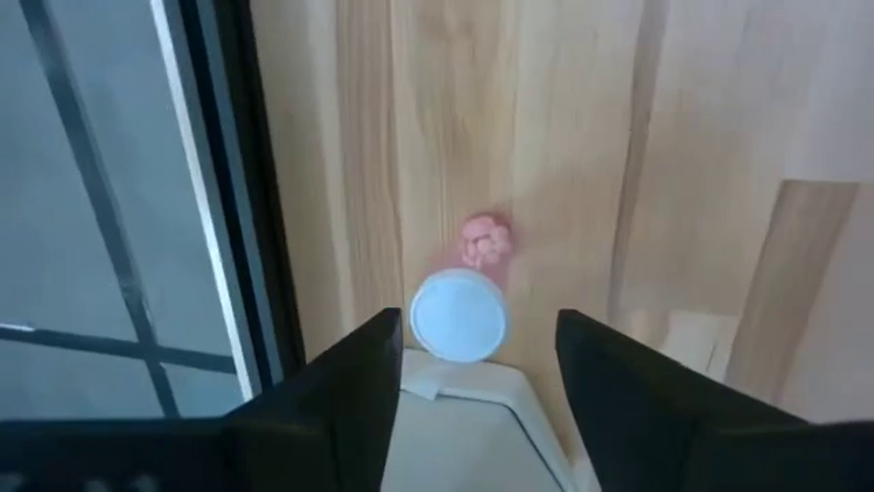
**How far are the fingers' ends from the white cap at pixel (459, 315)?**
0.7 centimeters

